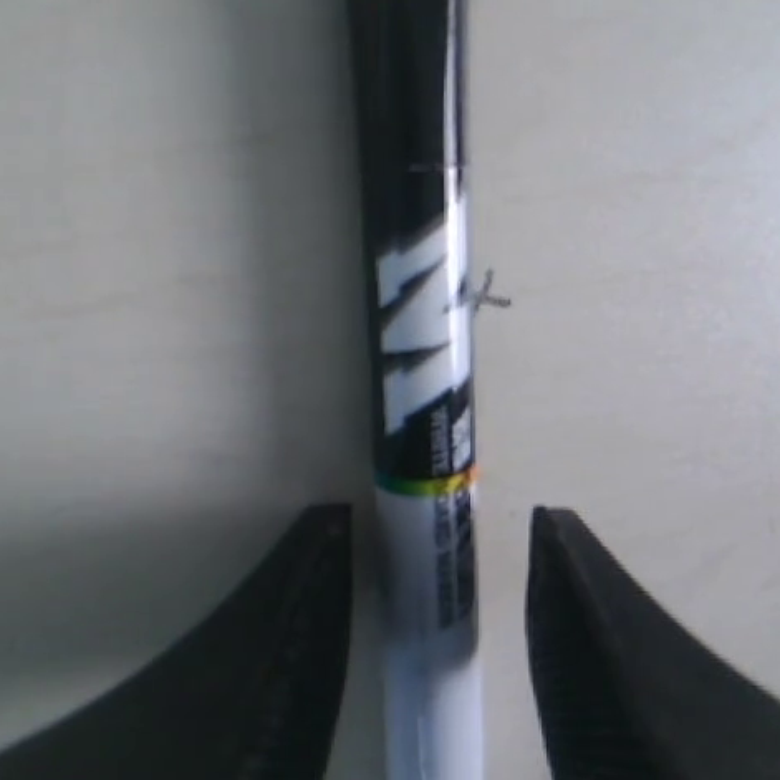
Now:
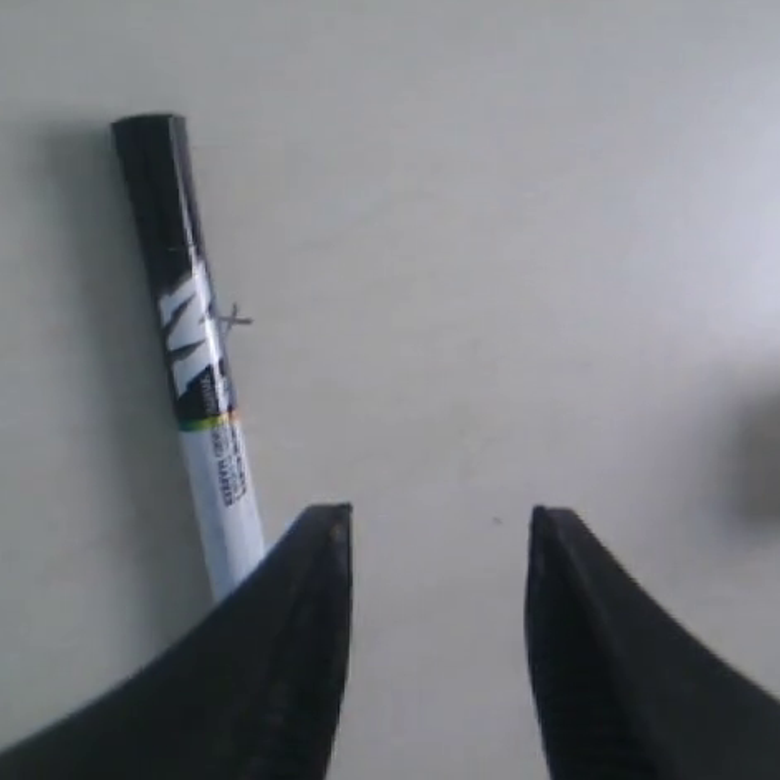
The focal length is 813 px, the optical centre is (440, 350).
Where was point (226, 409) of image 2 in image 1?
[462, 467]
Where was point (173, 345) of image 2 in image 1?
[391, 343]
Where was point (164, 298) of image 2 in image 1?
[390, 257]
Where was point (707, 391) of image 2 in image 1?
out of view
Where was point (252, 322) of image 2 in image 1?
[512, 303]
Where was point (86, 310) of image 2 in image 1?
[246, 260]
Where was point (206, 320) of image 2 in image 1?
[453, 308]
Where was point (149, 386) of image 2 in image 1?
[334, 403]
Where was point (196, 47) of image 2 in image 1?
out of view
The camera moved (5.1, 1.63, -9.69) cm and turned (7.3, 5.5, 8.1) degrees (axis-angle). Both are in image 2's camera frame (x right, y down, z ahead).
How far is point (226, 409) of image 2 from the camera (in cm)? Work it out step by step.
Same point in image 1: (462, 467)
Lens distortion: small
Without the rotation = (462, 467) rotated by (-7.3, -5.5, -8.1) degrees = (408, 576)
Shift in x = 408 - 226 = 182 px
Pixels from centre = 408 - 440 = -32 px
Depth = (focal length · move right - pixels from centre · move ahead) / shift = (813 · 5.1 - (-32) · (-9.69)) / 182 = (4146.3 - 310.08) / 182 = 3836.22 / 182 = 21.1 cm
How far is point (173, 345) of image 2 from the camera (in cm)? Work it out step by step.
Same point in image 1: (391, 343)
Lens distortion: small
Without the rotation = (391, 343) rotated by (-7.3, -5.5, -8.1) degrees = (318, 460)
Shift in x = 318 - 173 = 145 px
Pixels from centre = 318 - 440 = -122 px
Depth = (focal length · move right - pixels from centre · move ahead) / shift = (813 · 5.1 - (-122) · (-9.69)) / 145 = (4146.3 - 1182.18) / 145 = 2964.12 / 145 = 20.4 cm
